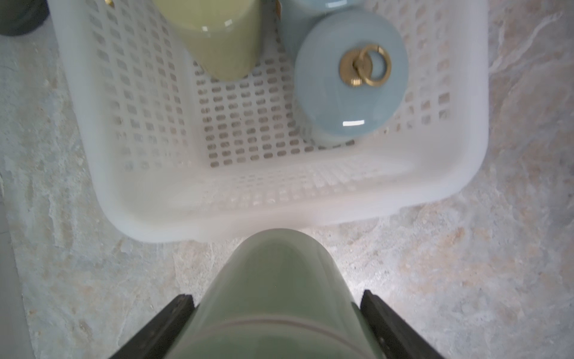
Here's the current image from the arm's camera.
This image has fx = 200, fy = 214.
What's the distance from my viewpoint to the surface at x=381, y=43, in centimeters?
roughly 13 cm
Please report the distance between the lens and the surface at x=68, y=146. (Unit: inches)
roughly 9 in
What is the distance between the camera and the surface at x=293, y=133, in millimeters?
roughly 230 mm
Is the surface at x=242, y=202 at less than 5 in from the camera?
no
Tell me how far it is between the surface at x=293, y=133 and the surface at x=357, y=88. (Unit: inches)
roughly 4 in
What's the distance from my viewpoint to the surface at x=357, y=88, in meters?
roughly 0.13 m
